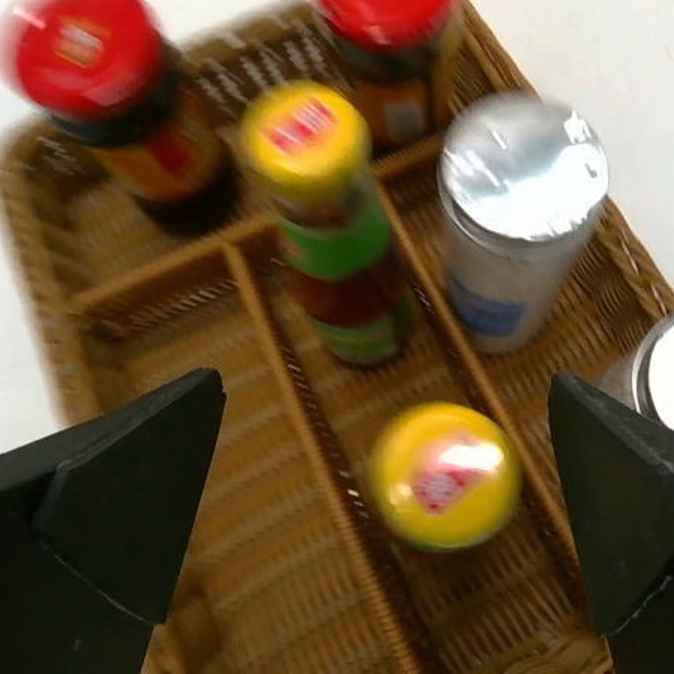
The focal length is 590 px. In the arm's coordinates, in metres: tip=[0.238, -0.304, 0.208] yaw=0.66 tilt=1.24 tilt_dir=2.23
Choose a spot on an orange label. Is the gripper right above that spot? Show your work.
Orange label: pixel (165, 167)
Spot straight below the gripper: (390, 468)
Offset right in the picture ≈ -0.116 m
Offset up in the picture ≈ 0.141 m
Picture right, in the arm's axes = (cos(yaw), sin(yaw)) = (cos(0.66), sin(0.66)) = (0.790, 0.613)
Picture up, in the arm's axes = (-sin(yaw), cos(yaw)) = (-0.613, 0.790)
Move = offset right × picture right + offset up × picture up = -0.116 × (0.790, 0.613) + 0.141 × (-0.613, 0.790) = (-0.178, 0.040) m
New position = tip + move = (0.238, -0.304) + (-0.178, 0.040) = (0.060, -0.264) m
Length of the move = √((-0.178)² + 0.040²) = 0.182 m
Lined up (within 0.02 m)? 0.182 ≥ 0.02, so no
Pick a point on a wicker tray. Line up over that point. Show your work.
Wicker tray: pixel (296, 584)
Spot straight below the gripper: (390, 468)
Offset right in the picture ≈ -0.049 m
Offset up in the picture ≈ -0.060 m
Picture right, in the arm's axes = (cos(yaw), sin(yaw)) = (cos(0.66), sin(0.66)) = (0.790, 0.613)
Picture up, in the arm's axes = (-sin(yaw), cos(yaw)) = (-0.613, 0.790)
Move = offset right × picture right + offset up × picture up = -0.049 × (0.790, 0.613) + (-0.060) × (-0.613, 0.790) = (-0.002, -0.077) m
New position = tip + move = (0.238, -0.304) + (-0.002, -0.077) = (0.236, -0.381) m
Length of the move = √((-0.002)² + (-0.077)²) = 0.077 m
Lined up before the move (within 0.02 m)? 0.077 ≥ 0.02, so no
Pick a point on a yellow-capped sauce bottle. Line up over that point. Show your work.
Yellow-capped sauce bottle: pixel (305, 137)
Spot straight below the gripper: (390, 468)
Offset right in the picture ≈ -0.024 m
Offset up in the picture ≈ 0.070 m
Picture right, in the arm's axes = (cos(yaw), sin(yaw)) = (cos(0.66), sin(0.66)) = (0.790, 0.613)
Picture up, in the arm's axes = (-sin(yaw), cos(yaw)) = (-0.613, 0.790)
Move = offset right × picture right + offset up × picture up = -0.024 × (0.790, 0.613) + 0.070 × (-0.613, 0.790) = (-0.062, 0.041) m
New position = tip + move = (0.238, -0.304) + (-0.062, 0.041) = (0.176, -0.263) m
Length of the move = √((-0.062)² + 0.041²) = 0.074 m
Lined up before the move (within 0.02 m)? 0.074 ≥ 0.02, so no
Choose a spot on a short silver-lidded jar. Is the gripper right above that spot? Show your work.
Short silver-lidded jar: pixel (523, 170)
Spot straight below the gripper: (390, 468)
Offset right in the picture ≈ 0.047 m
Offset up in the picture ≈ 0.086 m
Picture right, in the arm's axes = (cos(yaw), sin(yaw)) = (cos(0.66), sin(0.66)) = (0.790, 0.613)
Picture up, in the arm's axes = (-sin(yaw), cos(yaw)) = (-0.613, 0.790)
Move = offset right × picture right + offset up × picture up = 0.047 × (0.790, 0.613) + 0.086 × (-0.613, 0.790) = (-0.016, 0.097) m
New position = tip + move = (0.238, -0.304) + (-0.016, 0.097) = (0.222, -0.207) m
Length of the move = √((-0.016)² + 0.097²) = 0.098 m
Lined up (within 0.02 m)? 0.098 ≥ 0.02, so no
